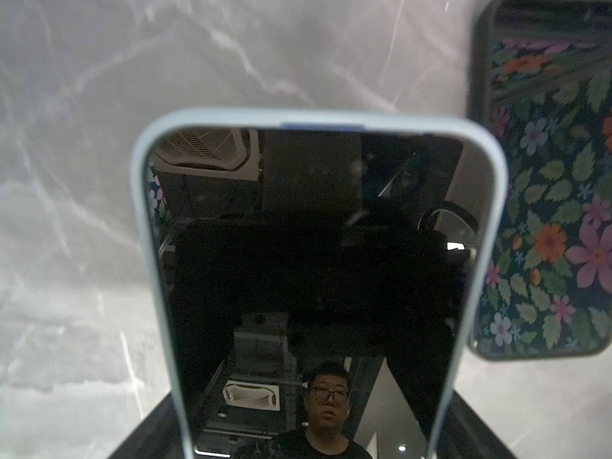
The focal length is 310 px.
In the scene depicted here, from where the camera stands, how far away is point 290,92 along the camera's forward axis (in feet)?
0.425

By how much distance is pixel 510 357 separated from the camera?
14.2 cm

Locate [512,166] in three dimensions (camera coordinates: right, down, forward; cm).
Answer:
(9.0, -2.5, 13.0)

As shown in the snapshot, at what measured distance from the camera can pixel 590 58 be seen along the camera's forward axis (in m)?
0.126

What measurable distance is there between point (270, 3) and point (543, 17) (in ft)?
0.369

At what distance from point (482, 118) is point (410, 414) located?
113mm

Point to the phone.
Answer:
[311, 235]

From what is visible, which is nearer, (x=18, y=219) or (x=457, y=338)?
(x=457, y=338)

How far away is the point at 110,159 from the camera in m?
0.127

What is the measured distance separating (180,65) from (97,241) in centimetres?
7.5

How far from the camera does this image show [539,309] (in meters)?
0.138

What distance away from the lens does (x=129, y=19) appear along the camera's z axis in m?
0.122

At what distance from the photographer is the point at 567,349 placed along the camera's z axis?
14.1 cm

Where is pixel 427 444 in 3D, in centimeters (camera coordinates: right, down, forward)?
(2.9, 4.8, 7.2)

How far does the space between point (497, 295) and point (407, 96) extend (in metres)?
0.093

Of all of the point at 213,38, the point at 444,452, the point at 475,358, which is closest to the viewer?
the point at 444,452

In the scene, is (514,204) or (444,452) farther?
(514,204)

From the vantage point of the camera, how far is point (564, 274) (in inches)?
5.39
